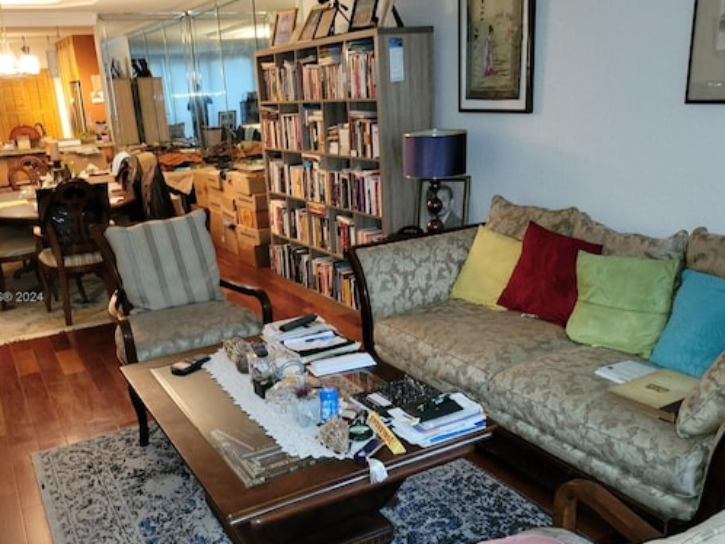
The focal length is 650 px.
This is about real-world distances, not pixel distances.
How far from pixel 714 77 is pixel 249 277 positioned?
3.88 m

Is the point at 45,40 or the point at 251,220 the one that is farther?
the point at 45,40

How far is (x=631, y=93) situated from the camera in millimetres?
2953

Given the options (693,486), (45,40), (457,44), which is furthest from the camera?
(45,40)

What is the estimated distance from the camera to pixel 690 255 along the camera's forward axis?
259 cm

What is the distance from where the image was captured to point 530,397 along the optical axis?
7.61ft

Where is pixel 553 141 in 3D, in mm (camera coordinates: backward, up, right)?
(-3372, 650, 954)

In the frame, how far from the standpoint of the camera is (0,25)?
6771 millimetres

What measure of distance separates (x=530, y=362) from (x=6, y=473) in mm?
2222

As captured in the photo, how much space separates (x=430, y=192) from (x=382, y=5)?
4.49 ft

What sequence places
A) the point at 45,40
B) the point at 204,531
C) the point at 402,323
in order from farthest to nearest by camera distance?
1. the point at 45,40
2. the point at 402,323
3. the point at 204,531

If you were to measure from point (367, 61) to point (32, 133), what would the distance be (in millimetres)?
7175

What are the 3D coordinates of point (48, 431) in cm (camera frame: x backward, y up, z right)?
(-304, -77, -151)

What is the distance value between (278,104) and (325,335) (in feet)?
9.54

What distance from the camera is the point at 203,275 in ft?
11.5

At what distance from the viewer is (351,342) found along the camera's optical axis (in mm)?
2633

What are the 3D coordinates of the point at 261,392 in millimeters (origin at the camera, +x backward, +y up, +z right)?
(-2232, -415, -350)

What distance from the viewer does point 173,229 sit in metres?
3.50

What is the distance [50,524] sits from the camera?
7.63 ft

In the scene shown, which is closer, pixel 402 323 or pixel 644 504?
pixel 644 504

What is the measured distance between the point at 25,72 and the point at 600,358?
19.2ft

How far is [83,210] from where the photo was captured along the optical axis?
4.47 metres

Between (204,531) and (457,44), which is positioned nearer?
(204,531)
